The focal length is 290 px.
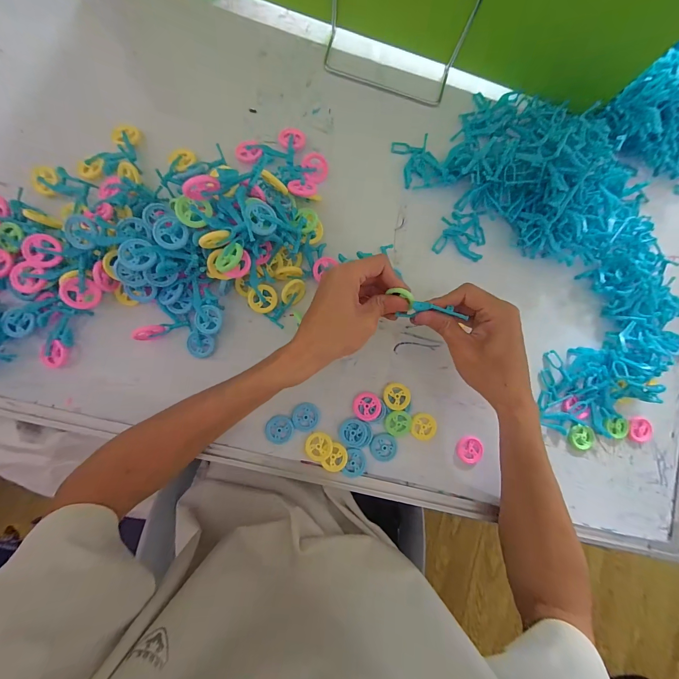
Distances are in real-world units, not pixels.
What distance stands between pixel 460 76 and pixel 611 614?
1414 mm

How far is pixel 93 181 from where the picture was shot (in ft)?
1.022

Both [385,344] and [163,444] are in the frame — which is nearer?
[163,444]

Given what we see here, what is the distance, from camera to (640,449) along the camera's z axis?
0.354 m

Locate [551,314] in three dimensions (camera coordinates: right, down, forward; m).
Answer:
(0.262, -0.031, 0.363)

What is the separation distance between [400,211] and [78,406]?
412mm

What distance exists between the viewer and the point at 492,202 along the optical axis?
0.341 m

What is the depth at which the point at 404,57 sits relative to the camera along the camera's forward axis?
366mm

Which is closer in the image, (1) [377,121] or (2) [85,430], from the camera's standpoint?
(2) [85,430]

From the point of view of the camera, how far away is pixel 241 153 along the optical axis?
1.082ft

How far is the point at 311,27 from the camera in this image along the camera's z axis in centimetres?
35.3

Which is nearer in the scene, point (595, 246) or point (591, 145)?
point (591, 145)

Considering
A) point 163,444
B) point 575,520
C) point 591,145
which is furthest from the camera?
point 575,520

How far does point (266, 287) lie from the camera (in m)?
0.309

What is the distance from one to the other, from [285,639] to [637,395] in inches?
17.92

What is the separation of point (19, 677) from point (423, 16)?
627 mm

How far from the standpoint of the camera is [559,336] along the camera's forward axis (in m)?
0.359

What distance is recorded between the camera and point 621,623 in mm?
868

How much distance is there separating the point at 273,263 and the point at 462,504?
0.360 metres

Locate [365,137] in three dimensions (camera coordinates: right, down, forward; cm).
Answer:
(3.2, -24.3, 35.3)

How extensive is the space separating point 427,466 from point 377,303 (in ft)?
0.633

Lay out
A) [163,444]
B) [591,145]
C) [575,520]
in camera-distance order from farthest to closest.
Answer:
[575,520], [591,145], [163,444]

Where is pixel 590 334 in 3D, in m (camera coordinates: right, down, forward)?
(0.306, -0.006, 0.358)
